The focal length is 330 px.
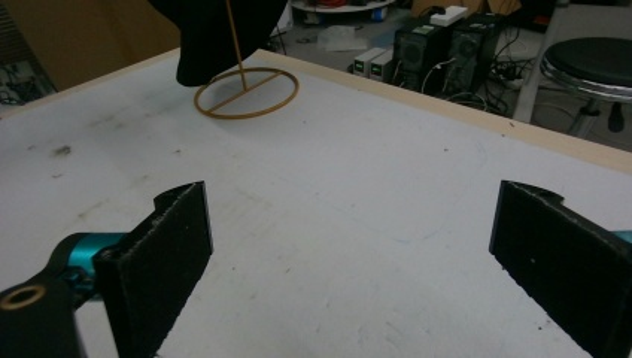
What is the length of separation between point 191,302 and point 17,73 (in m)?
2.314

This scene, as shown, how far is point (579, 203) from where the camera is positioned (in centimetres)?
28.5

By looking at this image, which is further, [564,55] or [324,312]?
[564,55]

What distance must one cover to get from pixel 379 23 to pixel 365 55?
1095 millimetres

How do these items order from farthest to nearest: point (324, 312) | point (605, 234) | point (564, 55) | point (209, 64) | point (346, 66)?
point (346, 66)
point (564, 55)
point (209, 64)
point (324, 312)
point (605, 234)

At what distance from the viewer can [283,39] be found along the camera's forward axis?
2531 millimetres

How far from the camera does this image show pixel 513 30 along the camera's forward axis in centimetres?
231.7

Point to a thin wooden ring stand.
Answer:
[246,93]

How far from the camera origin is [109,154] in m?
0.397

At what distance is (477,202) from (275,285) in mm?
195

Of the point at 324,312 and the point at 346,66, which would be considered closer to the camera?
the point at 324,312

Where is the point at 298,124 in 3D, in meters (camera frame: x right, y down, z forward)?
(-0.021, -0.069, 0.414)

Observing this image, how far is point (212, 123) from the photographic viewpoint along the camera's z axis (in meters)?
0.433

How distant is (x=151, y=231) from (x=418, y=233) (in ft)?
0.798

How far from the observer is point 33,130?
17.92 inches

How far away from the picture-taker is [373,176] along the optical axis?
1.086 feet

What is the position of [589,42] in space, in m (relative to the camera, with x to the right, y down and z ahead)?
(0.763, -0.379, 0.896)

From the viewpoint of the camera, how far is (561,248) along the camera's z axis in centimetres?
7.2
